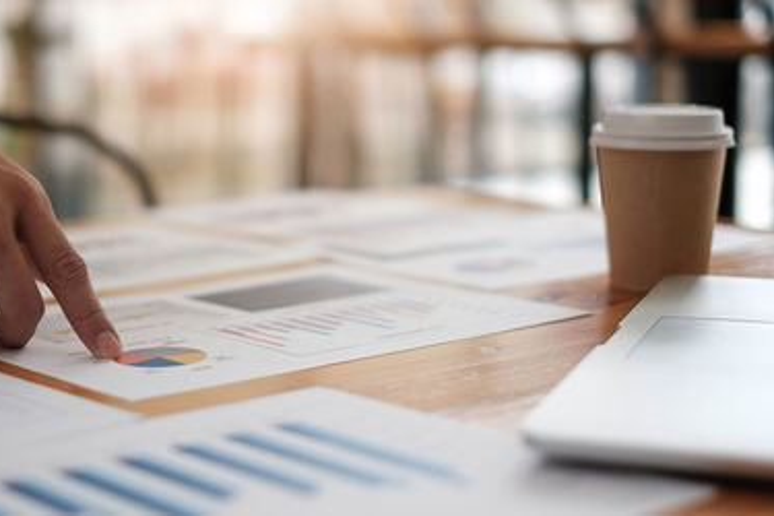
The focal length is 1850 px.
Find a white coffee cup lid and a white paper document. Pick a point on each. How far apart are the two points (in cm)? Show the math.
White coffee cup lid: at (663, 129), depth ~ 112.7 cm
White paper document: at (263, 329), depth ~ 104.4 cm
Difference in the image plane ~ 27.0 cm
Depth difference = 112.7 - 104.4 = 8.3 cm
Straight-line distance = sqrt(difference in the image plane**2 + depth difference**2) = sqrt(27.0**2 + 8.3**2) = 28.2 cm
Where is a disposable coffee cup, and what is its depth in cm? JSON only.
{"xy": [659, 188], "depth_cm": 113.6}
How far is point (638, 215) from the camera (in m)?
1.146
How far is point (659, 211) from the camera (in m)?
1.140
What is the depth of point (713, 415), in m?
0.812
